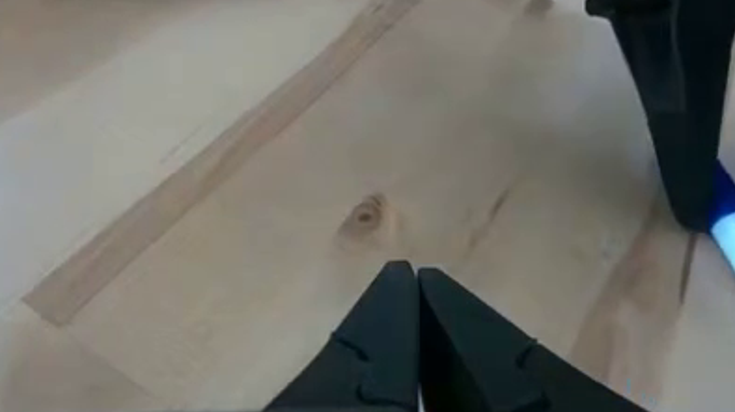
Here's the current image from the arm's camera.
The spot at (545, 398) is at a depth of 6.2 cm.
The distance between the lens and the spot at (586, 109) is 21.0 cm.
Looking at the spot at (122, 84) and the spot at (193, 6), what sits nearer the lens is the spot at (122, 84).
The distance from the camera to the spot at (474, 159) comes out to 18.2 cm.
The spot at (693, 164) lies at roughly 17.6 cm from the camera.
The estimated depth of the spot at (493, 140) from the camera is 18.9 cm.
